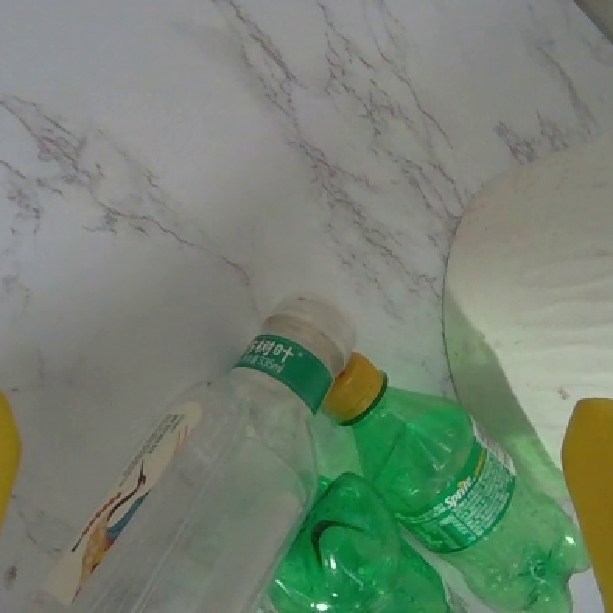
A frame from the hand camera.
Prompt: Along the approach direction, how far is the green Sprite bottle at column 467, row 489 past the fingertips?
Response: 111 millimeters

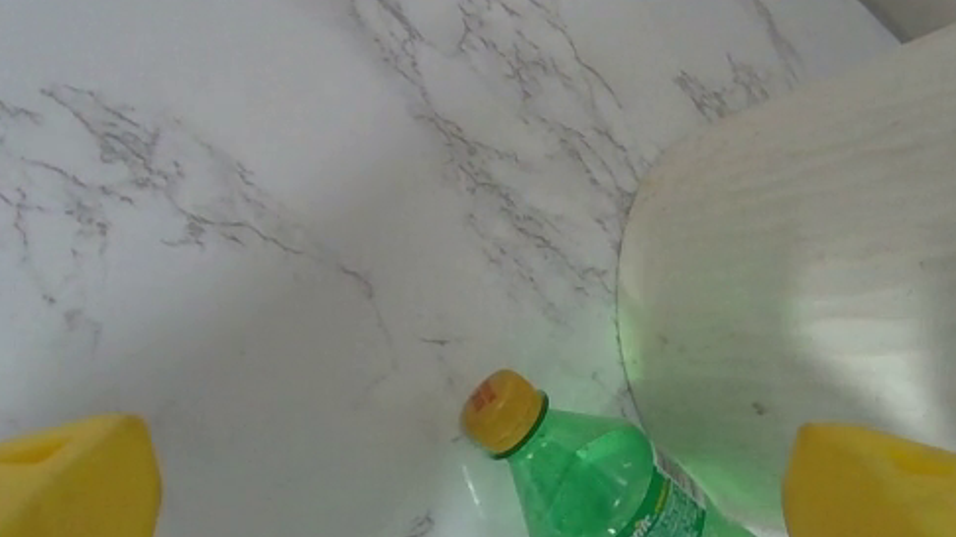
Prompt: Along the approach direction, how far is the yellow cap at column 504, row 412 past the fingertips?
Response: 146 millimeters

